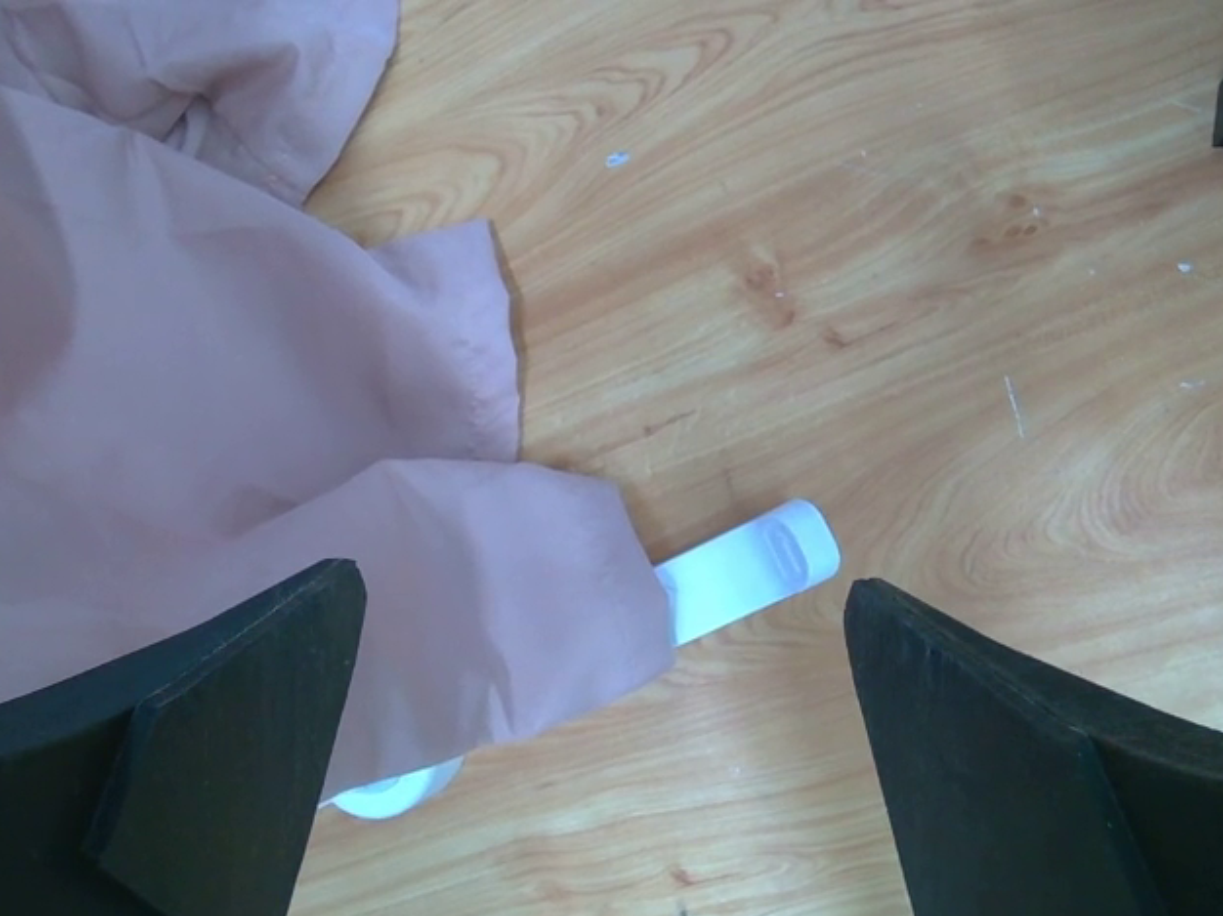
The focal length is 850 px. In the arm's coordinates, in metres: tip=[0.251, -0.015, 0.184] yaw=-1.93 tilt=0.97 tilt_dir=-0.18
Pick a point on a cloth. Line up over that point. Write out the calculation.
Cloth: at (124, 399)
Spot straight below the gripper: (713, 563)
Offset right in the image ≈ -0.199 m
Offset up in the image ≈ 0.053 m
Image right, in the arm's axes = (cos(yaw), sin(yaw)) = (cos(-1.93), sin(-1.93)) = (-0.352, -0.936)
Image up, in the arm's axes = (-sin(yaw), cos(yaw)) = (0.936, -0.352)
Move = offset right · image right + offset up · image up = -0.199 · (-0.352, -0.936) + 0.053 · (0.936, -0.352) = (0.120, 0.168) m
Target = tip + move = (0.251, -0.015) + (0.120, 0.168) = (0.371, 0.153) m
Distance to move = √(0.120² + 0.168²) = 0.206 m
Lined up before moving (within 0.02 m)? 0.206 ≥ 0.02, so no
